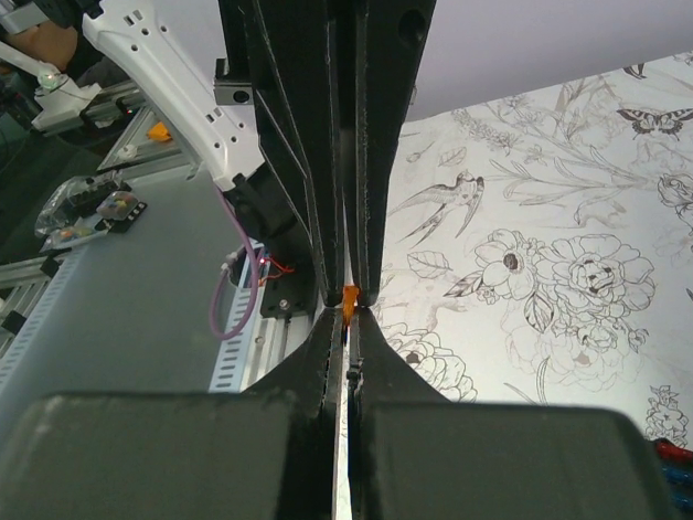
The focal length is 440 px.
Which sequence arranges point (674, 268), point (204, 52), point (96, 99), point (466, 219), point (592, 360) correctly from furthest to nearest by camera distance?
point (96, 99) → point (204, 52) → point (466, 219) → point (674, 268) → point (592, 360)

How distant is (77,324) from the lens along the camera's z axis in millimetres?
640

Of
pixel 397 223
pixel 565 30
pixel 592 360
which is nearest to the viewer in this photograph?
pixel 592 360

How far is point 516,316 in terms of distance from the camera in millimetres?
429

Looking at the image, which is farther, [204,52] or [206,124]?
[204,52]

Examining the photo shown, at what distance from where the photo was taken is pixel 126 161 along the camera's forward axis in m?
0.932

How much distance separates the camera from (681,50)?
618 millimetres

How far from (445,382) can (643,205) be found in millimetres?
294

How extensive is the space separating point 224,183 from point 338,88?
0.358 meters

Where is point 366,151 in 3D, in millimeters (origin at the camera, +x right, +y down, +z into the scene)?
(6, -31, 126)

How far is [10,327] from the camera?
67.1cm

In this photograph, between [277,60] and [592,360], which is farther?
[592,360]

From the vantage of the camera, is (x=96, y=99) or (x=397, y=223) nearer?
(x=397, y=223)

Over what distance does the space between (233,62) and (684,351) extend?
0.411m

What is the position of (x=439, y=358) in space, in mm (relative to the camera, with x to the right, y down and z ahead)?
(92, 97, 427)

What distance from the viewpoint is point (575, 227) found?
0.475 metres

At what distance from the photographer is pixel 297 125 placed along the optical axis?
122 millimetres

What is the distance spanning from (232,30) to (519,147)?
0.523 meters

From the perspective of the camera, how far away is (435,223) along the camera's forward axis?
0.547 metres

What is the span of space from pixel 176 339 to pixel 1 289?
45.5 cm

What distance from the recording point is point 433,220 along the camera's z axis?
553 mm

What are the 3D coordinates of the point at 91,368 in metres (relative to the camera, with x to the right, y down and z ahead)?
(-0.339, 0.144, 0.572)

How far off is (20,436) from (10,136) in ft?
8.452
